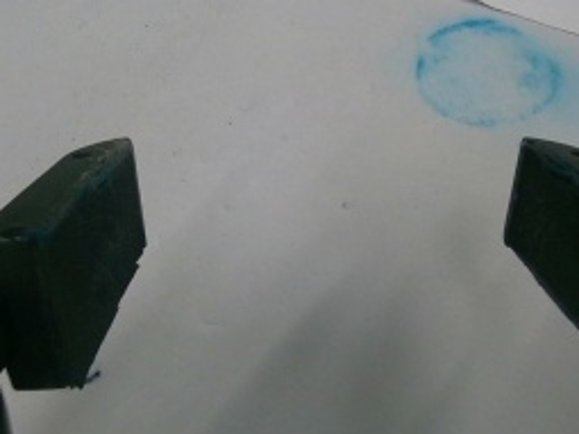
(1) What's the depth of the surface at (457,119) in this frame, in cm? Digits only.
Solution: 15.4
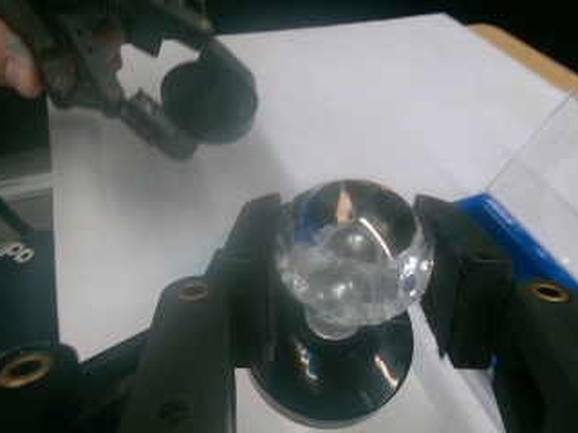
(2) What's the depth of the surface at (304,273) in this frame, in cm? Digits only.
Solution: 8.3
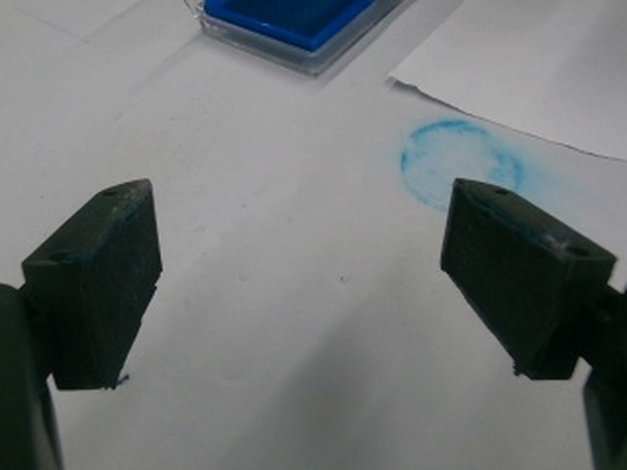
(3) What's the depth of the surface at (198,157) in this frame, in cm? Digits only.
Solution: 19.2
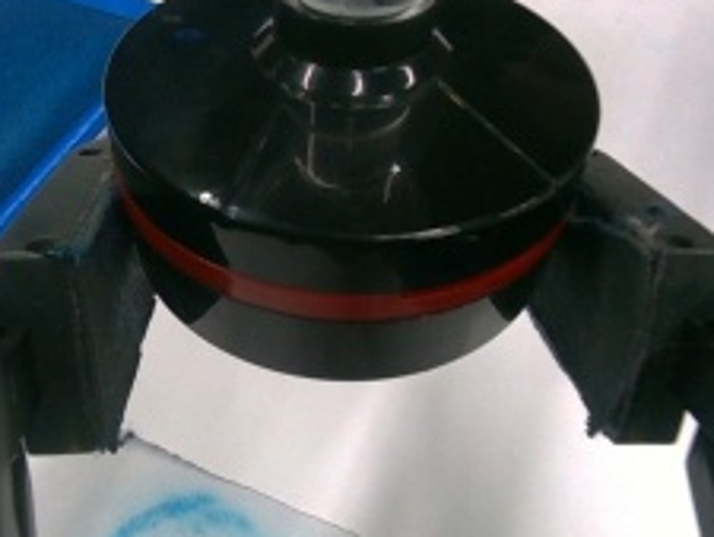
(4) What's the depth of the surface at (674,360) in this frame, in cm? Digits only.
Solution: 8.2
